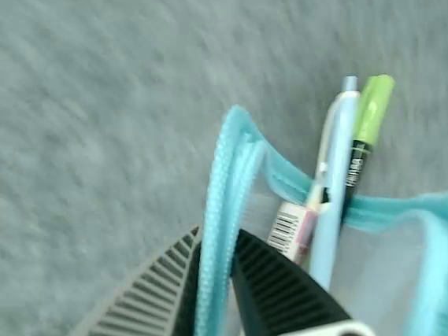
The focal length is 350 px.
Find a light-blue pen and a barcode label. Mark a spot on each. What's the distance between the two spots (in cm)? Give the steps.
Light-blue pen: at (326, 236), depth ~ 15.8 cm
Barcode label: at (282, 234), depth ~ 16.1 cm
Gap in the image plane ~ 1.9 cm
Depth gap = 16.1 - 15.8 = 0.3 cm
Total distance = sqrt(gap in the image plane**2 + depth gap**2) = sqrt(1.9**2 + 0.3**2) = 1.9 cm
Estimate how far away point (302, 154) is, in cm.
18.0
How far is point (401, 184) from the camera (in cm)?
19.6
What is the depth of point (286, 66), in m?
0.171
